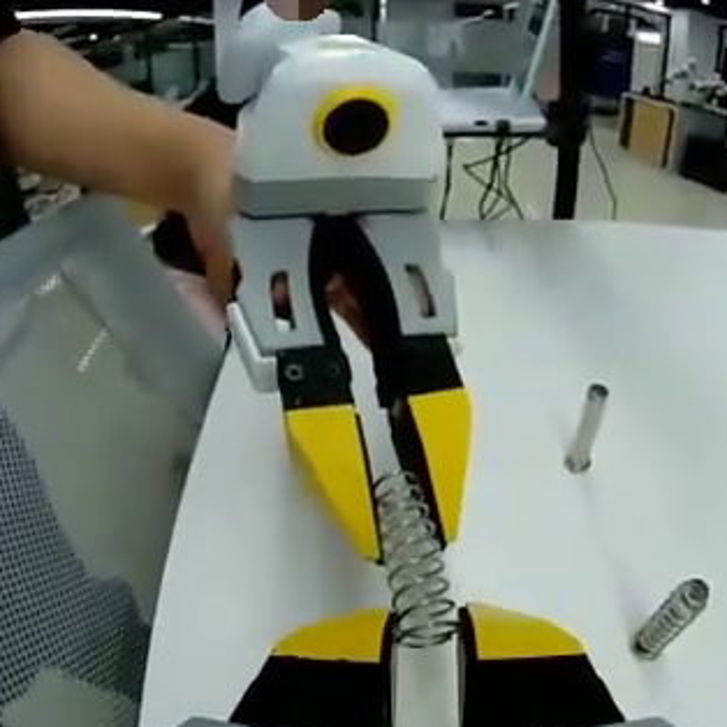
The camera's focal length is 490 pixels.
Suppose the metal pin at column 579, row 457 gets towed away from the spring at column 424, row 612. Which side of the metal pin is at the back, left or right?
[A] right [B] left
[B] left
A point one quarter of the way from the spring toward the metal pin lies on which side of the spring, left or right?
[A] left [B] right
[B] right
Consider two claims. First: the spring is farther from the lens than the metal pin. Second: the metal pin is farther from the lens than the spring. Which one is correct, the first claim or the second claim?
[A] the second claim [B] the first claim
[A] the second claim
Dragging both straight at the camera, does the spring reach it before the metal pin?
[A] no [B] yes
[B] yes
